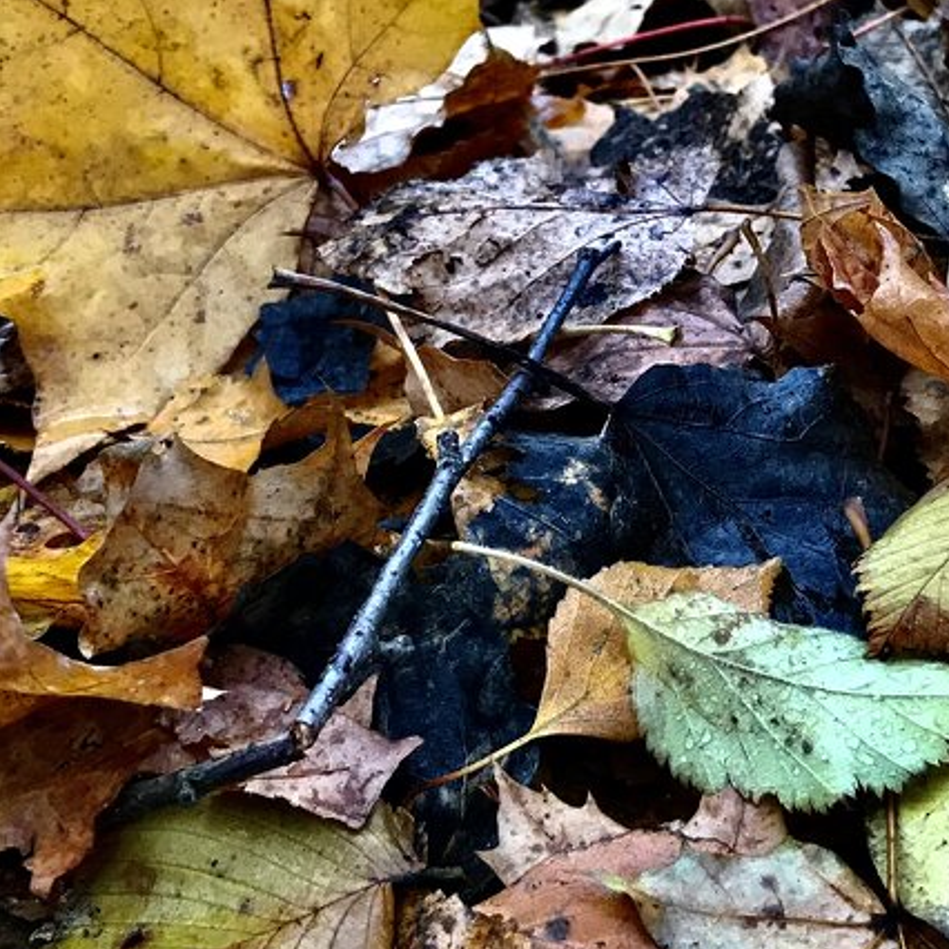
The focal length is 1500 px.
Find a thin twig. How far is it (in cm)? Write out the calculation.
Location: (377, 598)
Endpoints: (125, 820), (615, 250)
Size in pixels = sqrt((615 - 125)^2 + (820 - 250)^2) = 752 px
Actual size: about 10.9 cm
Distance from the camera = focal length * actual size / size in pixels = 1500 * 10.9 / 752 = 21.7 cm
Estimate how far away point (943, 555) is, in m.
0.214
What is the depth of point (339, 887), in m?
0.201
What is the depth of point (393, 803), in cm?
21.1
